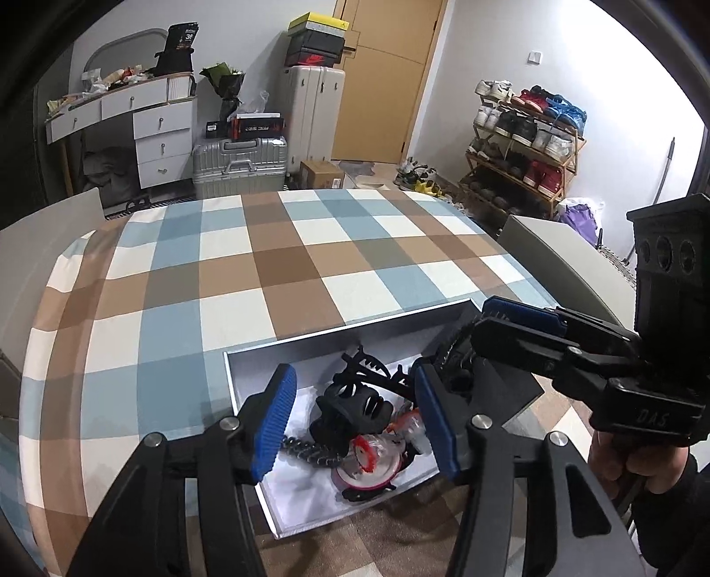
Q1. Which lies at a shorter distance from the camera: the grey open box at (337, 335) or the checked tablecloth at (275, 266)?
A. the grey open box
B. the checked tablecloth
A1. A

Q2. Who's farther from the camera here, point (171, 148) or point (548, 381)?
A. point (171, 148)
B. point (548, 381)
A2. A

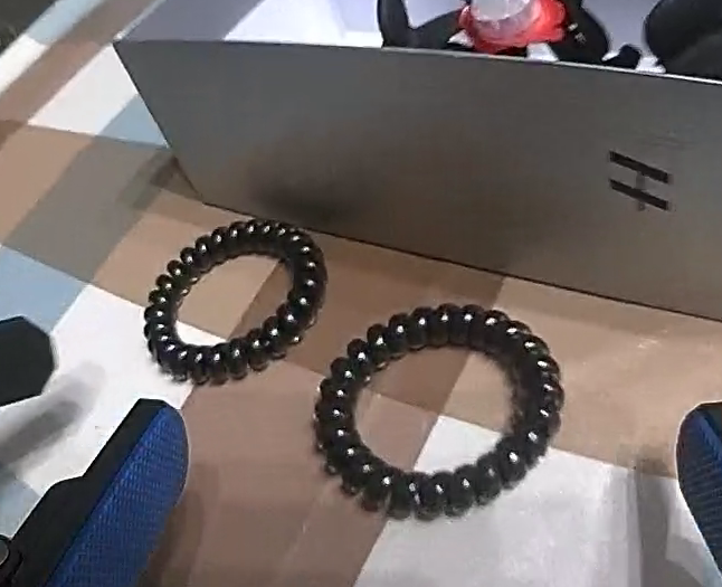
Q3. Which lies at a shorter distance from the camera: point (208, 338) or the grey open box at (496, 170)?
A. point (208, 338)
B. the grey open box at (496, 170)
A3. B

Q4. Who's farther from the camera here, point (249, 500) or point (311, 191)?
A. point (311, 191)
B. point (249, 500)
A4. A

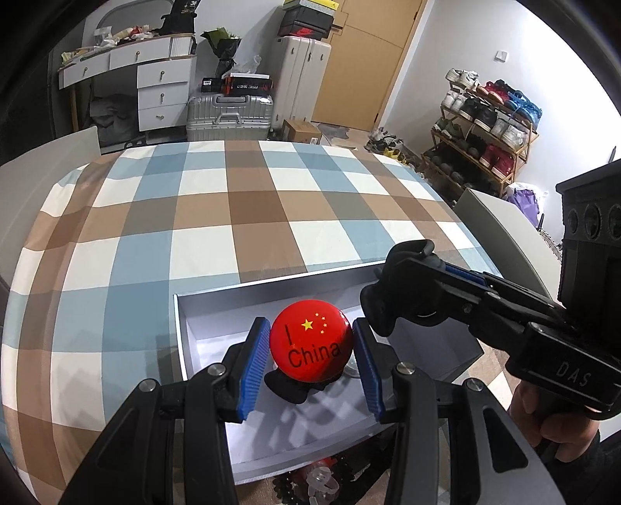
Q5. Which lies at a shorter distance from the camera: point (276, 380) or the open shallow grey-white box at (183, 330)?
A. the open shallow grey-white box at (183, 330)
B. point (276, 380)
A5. A

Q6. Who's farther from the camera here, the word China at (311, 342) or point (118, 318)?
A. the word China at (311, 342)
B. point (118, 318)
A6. B

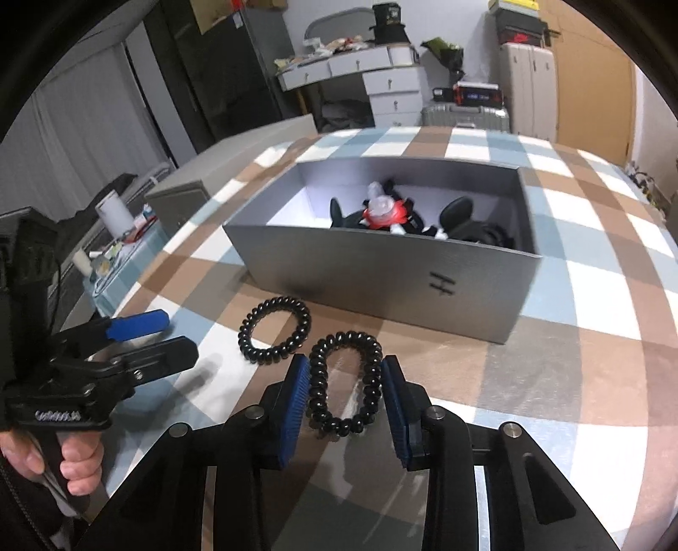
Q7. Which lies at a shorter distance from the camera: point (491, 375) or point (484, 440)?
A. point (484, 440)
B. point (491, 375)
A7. A

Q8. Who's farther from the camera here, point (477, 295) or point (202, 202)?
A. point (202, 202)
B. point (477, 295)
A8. A

